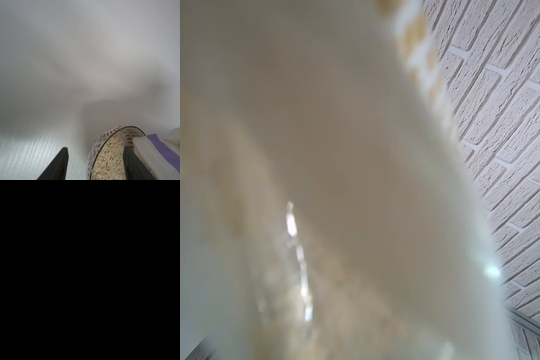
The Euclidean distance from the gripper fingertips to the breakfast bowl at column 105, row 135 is 5 centimeters.
